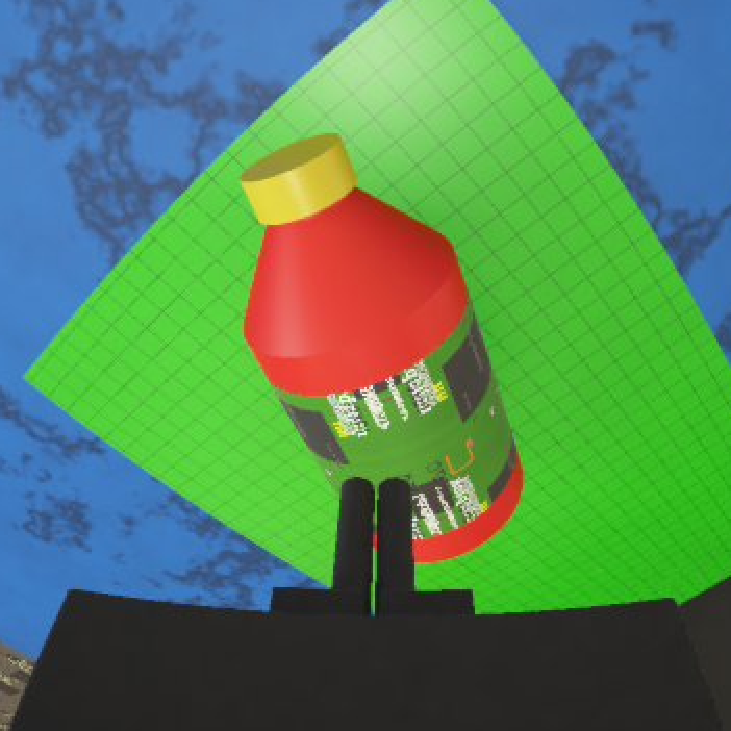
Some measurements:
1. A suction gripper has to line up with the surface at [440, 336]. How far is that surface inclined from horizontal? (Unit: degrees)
44
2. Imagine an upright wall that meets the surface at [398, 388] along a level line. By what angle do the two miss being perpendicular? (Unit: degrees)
15
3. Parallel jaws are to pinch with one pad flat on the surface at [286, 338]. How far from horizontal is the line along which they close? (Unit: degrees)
44
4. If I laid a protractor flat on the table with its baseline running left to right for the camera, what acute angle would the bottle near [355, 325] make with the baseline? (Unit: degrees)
70
